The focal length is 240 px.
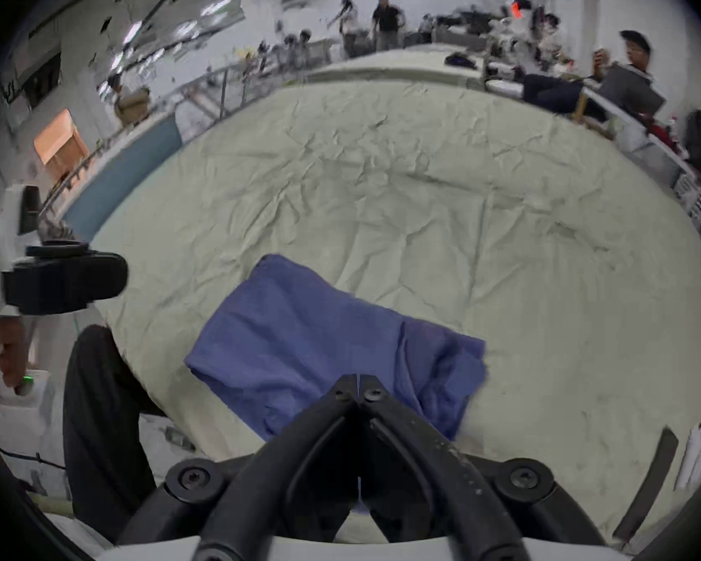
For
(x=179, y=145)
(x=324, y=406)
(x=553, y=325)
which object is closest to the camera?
(x=324, y=406)

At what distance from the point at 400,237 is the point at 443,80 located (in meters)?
1.295

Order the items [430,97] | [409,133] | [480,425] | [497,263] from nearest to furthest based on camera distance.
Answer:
1. [480,425]
2. [497,263]
3. [409,133]
4. [430,97]

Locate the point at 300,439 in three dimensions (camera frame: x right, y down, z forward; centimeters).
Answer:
(-1.6, 4.9, 6.2)

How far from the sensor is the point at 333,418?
7.3cm

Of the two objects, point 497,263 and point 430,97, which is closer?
point 497,263

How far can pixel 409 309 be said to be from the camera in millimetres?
234

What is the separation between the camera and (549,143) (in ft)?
1.281

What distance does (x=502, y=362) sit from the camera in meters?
0.188

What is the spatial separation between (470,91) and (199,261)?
99.0 cm

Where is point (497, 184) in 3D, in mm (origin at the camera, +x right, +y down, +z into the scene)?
(236, -155, 317)

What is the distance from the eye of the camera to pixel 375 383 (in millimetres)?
97

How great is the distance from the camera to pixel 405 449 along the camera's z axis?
0.058 m

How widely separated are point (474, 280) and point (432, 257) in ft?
0.181

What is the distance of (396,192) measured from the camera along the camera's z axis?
32.9cm

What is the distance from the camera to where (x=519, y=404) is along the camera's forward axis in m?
0.164

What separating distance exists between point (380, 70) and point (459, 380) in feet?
5.126

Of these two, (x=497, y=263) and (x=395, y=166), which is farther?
(x=395, y=166)

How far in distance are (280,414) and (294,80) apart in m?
5.134

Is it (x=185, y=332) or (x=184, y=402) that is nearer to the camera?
(x=184, y=402)

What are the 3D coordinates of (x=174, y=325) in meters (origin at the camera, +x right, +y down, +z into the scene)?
(-0.239, 0.062, 0.265)

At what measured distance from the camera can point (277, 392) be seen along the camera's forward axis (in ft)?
0.617

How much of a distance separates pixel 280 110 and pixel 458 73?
100.8 cm
